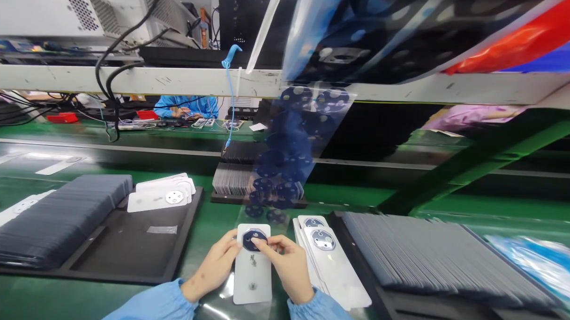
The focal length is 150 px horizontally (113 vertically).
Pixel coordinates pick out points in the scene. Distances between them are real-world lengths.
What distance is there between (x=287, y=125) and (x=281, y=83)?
0.092 meters

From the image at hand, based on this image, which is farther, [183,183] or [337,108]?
[183,183]

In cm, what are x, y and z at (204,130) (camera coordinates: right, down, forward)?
(-56.2, -29.1, 96.8)

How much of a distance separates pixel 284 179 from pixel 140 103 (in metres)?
1.816

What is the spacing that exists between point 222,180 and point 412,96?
0.457 meters

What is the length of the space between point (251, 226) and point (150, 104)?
1.771 metres

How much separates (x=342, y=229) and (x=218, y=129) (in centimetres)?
96.3

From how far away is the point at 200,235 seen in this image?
0.348 meters

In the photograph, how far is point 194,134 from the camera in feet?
3.178

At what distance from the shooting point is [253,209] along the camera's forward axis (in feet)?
1.301

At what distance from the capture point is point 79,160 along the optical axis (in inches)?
16.95

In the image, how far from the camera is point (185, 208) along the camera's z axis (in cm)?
36.9

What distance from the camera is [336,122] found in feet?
1.016

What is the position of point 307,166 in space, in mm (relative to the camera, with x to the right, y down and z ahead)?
(44, 20, 366)

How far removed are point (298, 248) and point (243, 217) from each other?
15.5 cm

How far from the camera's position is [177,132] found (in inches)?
35.42

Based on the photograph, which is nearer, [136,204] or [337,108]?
[337,108]

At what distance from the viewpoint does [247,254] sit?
29.7 centimetres

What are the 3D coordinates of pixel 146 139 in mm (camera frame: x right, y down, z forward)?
(-994, -205, 849)

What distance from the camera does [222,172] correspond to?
481 mm
